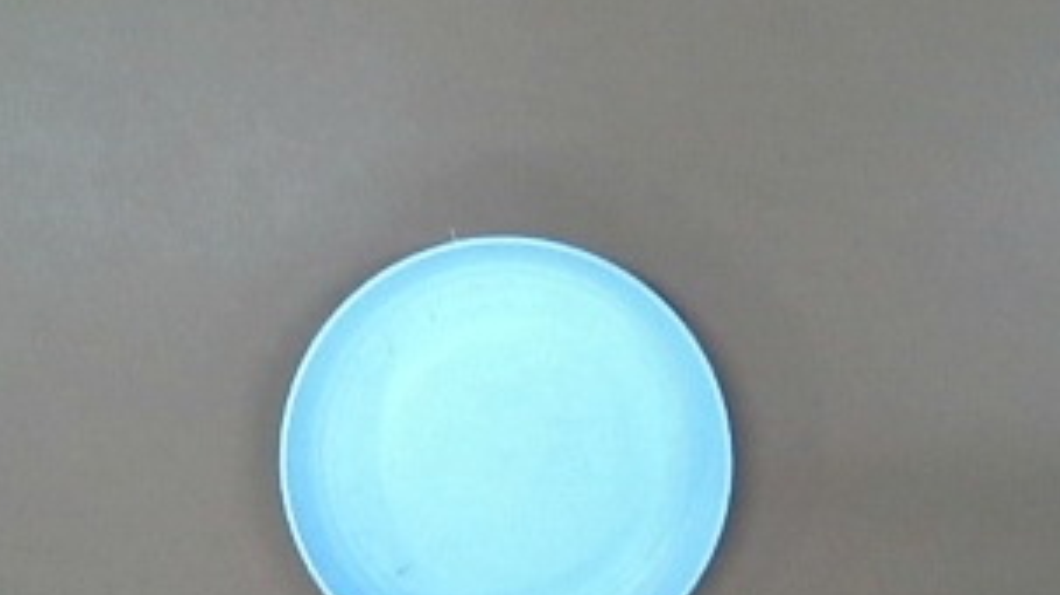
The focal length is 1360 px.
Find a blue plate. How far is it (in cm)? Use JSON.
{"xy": [505, 421], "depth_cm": 61.2}
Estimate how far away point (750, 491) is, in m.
0.620
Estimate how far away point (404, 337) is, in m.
0.604
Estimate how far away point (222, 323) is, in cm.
61.3
